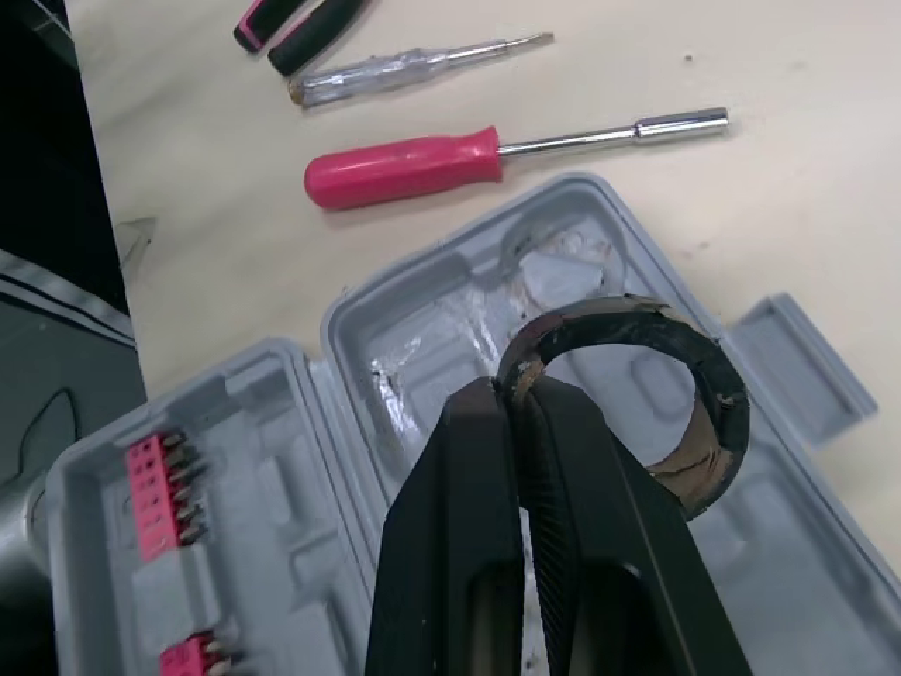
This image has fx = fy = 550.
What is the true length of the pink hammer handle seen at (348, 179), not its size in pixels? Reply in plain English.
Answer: I'd put the pink hammer handle seen at (348, 179) at 8.8 centimetres.
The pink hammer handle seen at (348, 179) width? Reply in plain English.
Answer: That'd be about 2.3 centimetres.
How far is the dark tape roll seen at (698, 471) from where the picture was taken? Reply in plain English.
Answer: Maybe 8.8 centimetres.
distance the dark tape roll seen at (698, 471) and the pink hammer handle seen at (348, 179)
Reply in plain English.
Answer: About 20.1 centimetres apart.
